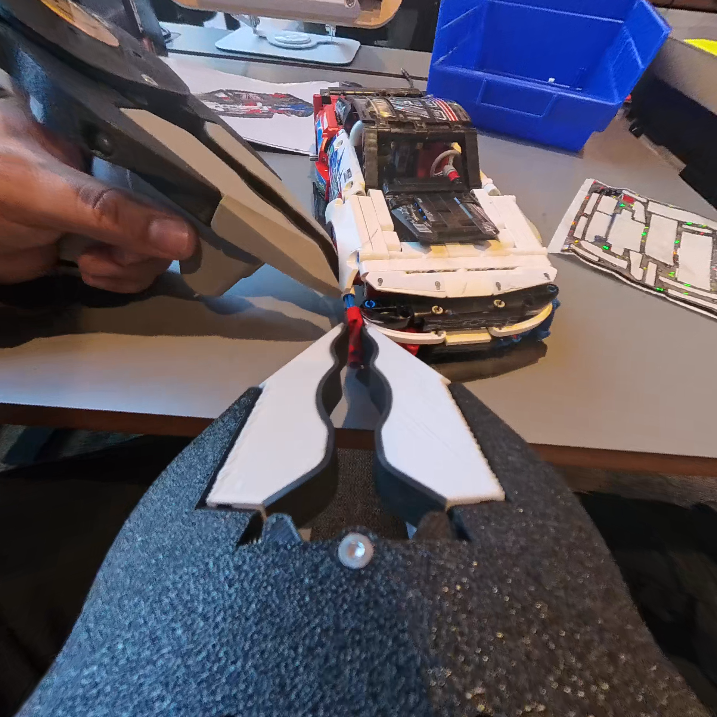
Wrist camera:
### how far away is the surface at 632,212 from the surface at 548,366
Tell me briefly.
Close to 23.0 cm.

### Please report the distance between the lens and the surface at 415,3. Tell me briefly.
Around 135.7 cm.

### does the surface at 376,365 sit closer to the lens than the surface at 190,363 does
yes

### Camera distance of the surface at 632,212? Tell me briefly.
28.5 cm or so.

### In three-dimensional space, how far apart are the surface at 376,365 and the surface at 50,206? Tell me briefly.
Somewhere around 13.9 cm.

